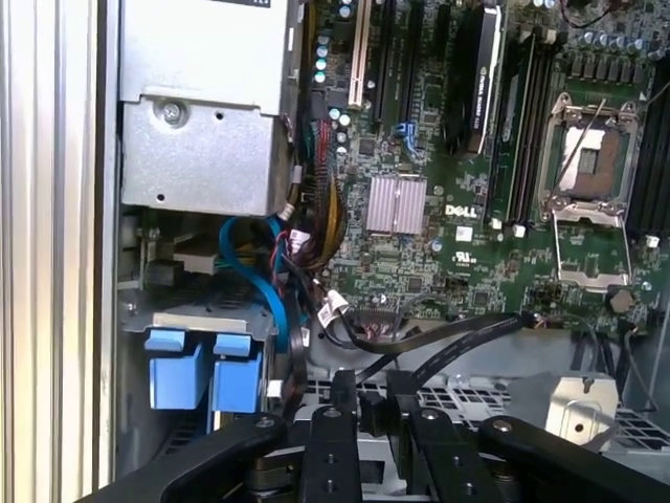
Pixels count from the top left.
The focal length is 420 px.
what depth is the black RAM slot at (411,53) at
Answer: 12.1 in
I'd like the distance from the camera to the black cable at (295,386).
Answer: 9.6 in
